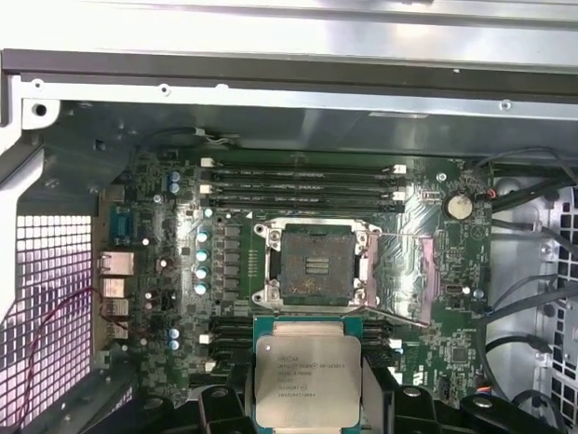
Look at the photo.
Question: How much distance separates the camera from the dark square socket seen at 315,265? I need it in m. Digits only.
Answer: 0.298

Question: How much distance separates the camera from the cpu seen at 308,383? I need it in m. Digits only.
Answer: 0.144

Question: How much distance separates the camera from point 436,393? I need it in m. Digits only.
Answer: 0.305

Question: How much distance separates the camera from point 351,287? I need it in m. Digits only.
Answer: 0.298

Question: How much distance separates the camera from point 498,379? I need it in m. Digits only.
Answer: 0.320

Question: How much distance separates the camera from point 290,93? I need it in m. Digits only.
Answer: 0.149

